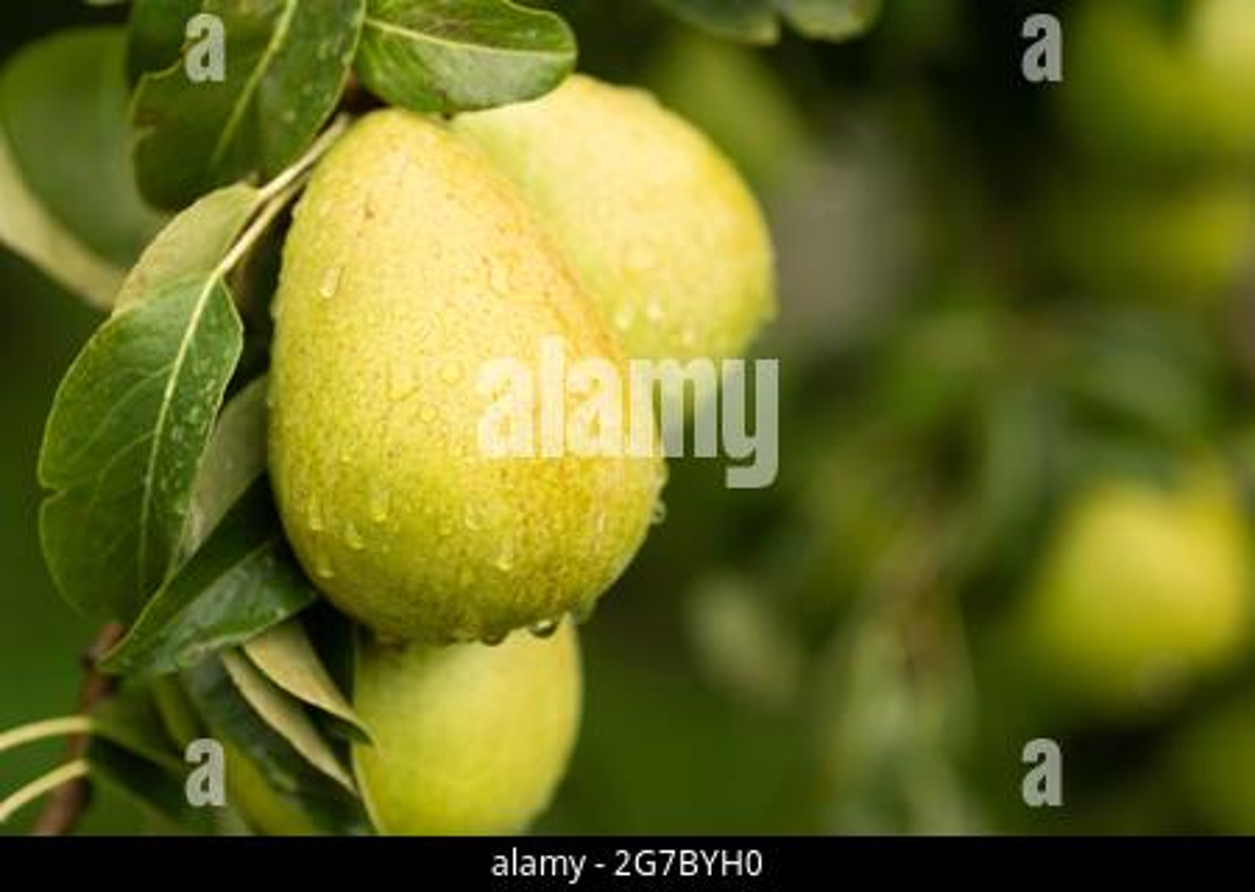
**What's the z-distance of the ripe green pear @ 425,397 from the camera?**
Roughly 60.3 centimeters.

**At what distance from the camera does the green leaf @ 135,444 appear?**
Close to 62.1 centimeters.

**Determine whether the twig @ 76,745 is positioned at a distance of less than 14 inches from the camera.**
no

